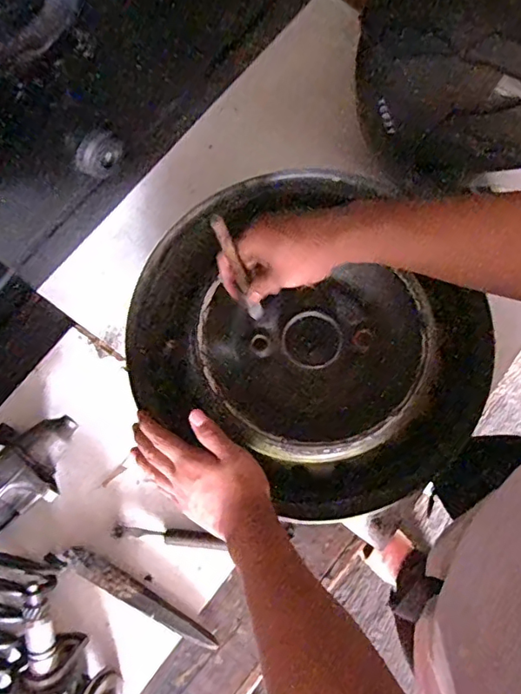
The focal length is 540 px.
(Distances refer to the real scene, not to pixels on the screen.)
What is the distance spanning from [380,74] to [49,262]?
1.613 feet

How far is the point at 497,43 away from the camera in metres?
0.55

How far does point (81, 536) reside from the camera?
667mm

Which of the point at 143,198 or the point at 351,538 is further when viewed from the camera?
the point at 143,198

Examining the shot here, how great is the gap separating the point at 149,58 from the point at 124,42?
3.6 centimetres

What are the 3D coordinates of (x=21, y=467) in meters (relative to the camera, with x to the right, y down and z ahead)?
(-0.267, 0.141, 0.629)

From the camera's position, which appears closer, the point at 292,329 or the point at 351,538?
the point at 292,329

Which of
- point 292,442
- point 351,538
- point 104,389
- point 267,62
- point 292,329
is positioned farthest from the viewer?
point 267,62

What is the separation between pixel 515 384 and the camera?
53.47 inches

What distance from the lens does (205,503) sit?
0.49m

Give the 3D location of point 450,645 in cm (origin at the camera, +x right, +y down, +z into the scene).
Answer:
(12.7, 20.1, 33.4)

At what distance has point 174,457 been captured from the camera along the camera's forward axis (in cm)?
51.0

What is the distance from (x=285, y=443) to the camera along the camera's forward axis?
0.54 m

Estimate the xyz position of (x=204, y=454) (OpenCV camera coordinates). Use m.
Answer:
(-0.049, 0.102, 0.499)

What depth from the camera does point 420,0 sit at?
57.0 centimetres

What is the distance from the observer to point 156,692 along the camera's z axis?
0.61 meters

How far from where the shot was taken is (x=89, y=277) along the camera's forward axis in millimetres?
766

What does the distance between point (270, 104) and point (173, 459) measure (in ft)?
1.95

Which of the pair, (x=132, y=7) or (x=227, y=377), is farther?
(x=132, y=7)

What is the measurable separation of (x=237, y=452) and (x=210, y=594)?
25.8cm

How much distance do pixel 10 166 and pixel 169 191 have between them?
198 millimetres

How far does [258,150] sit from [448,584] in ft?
2.26

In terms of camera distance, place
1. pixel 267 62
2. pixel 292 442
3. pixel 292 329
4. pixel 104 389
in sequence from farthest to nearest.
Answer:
pixel 267 62, pixel 104 389, pixel 292 329, pixel 292 442
